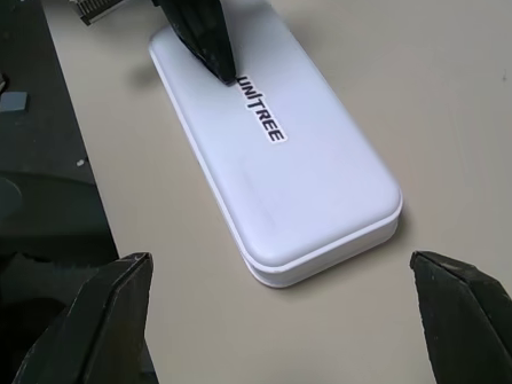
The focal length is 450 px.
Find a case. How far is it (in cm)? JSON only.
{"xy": [288, 151], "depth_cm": 24.7}
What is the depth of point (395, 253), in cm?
23.5
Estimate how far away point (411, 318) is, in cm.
21.9
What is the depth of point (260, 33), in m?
0.29
